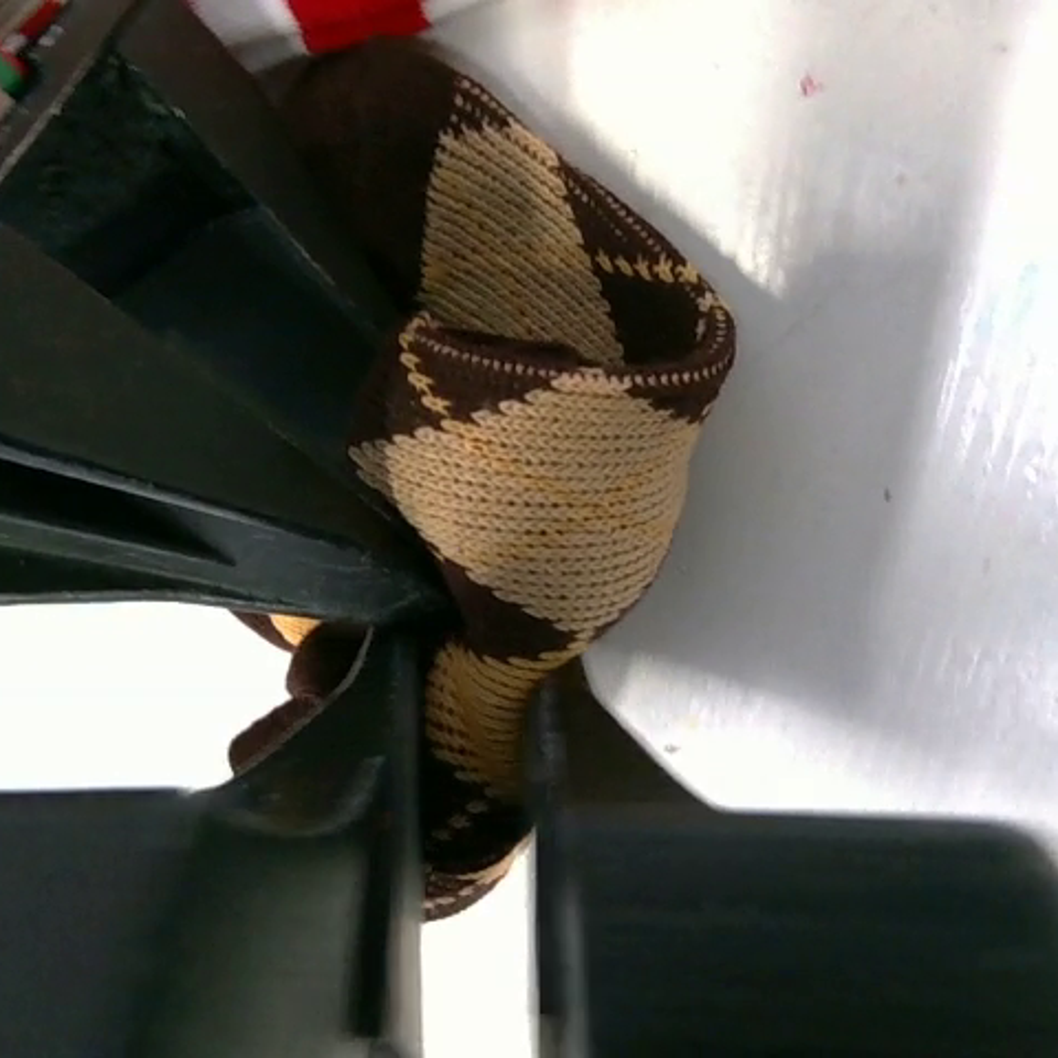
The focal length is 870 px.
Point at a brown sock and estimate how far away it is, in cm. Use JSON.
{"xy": [543, 391], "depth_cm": 10.5}
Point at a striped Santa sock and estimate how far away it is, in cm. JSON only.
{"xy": [270, 31], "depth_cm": 12.3}
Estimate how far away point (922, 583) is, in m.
0.123
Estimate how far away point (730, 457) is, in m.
0.129
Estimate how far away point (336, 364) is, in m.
0.123
